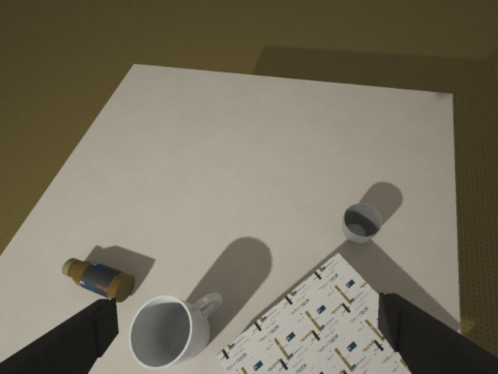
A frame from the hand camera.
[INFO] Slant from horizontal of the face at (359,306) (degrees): 0 degrees
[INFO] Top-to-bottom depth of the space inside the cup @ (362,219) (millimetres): 57 mm
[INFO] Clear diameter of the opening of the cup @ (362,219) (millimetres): 52 mm
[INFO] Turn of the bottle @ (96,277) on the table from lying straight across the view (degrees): 19 degrees
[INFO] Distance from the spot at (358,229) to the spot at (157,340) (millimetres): 351 mm
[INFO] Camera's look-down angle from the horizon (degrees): 60 degrees
